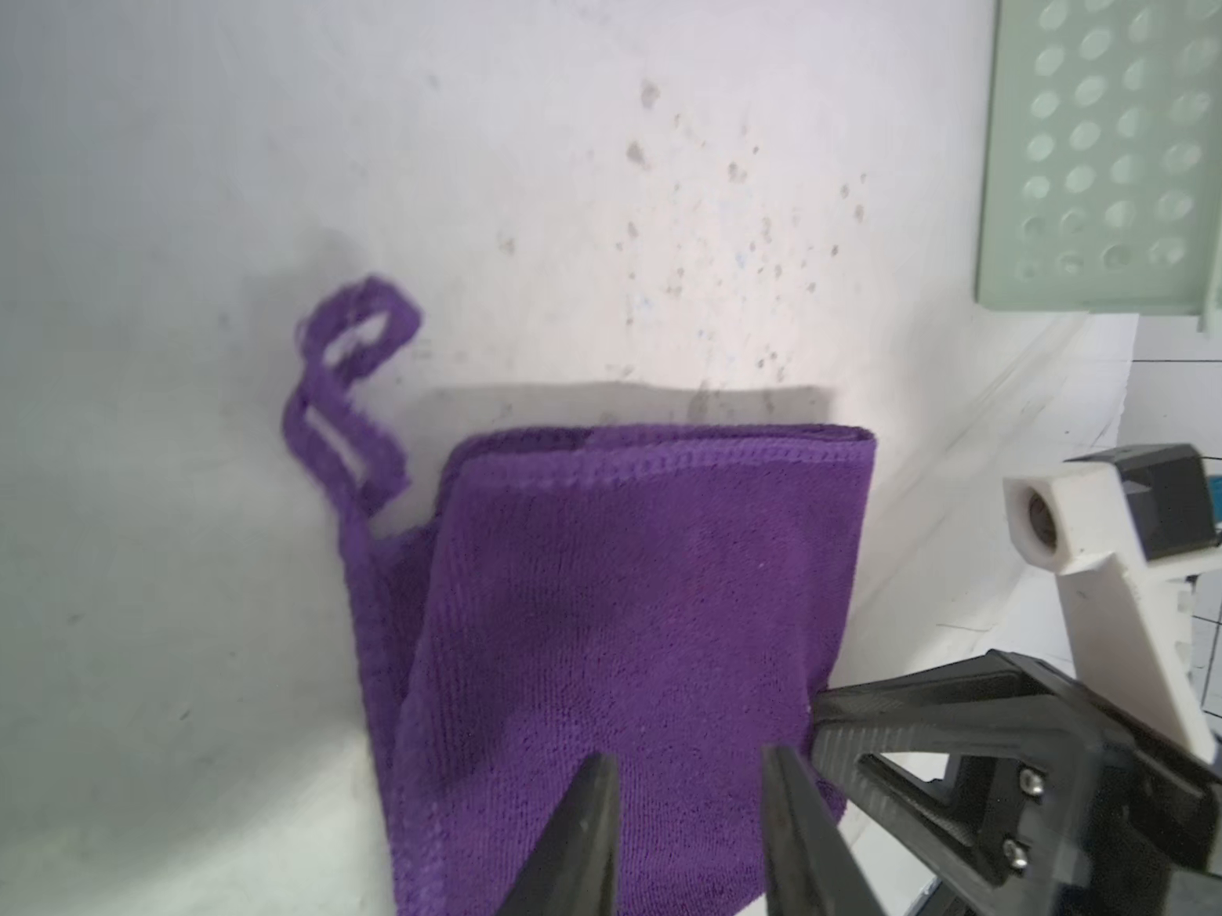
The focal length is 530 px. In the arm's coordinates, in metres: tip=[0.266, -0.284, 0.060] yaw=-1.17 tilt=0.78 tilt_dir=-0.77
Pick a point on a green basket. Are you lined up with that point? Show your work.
Green basket: pixel (1129, 164)
Spot straight below the gripper: (568, 688)
Gap right in the picture ≈ 0.214 m
Gap up in the picture ≈ 0.135 m
Picture right, in the arm's axes = (cos(yaw), sin(yaw)) = (cos(-1.17), sin(-1.17)) = (0.390, -0.921)
Picture up, in the arm's axes = (-sin(yaw), cos(yaw)) = (0.921, 0.390)
Move = gap right × picture right + gap up × picture up = 0.214 × (0.390, -0.921) + 0.135 × (0.921, 0.390) = (0.208, -0.144) m
Goal = tip + move = (0.266, -0.284) + (0.208, -0.144) = (0.474, -0.428) m
Length of the move = √(0.208² + (-0.144)²) = 0.253 m
Lined up (within 0.02 m)? 0.253 ≥ 0.02, so no
